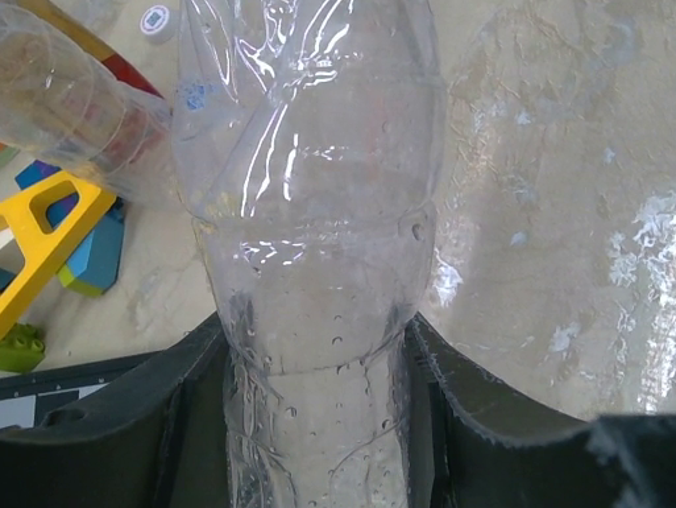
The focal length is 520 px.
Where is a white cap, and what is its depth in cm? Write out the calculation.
Location: (160, 23)
Endpoints: (146, 36), (172, 10)
Apparent size = √((172 - 146)² + (36 - 10)²) = 37 px
Actual size ≈ 3.1 cm
Depth = focal length · actual size / apparent size = 520 · 3.1 / 37 = 43.6 cm
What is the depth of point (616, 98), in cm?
30.1
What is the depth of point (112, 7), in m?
0.462
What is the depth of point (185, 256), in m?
0.364
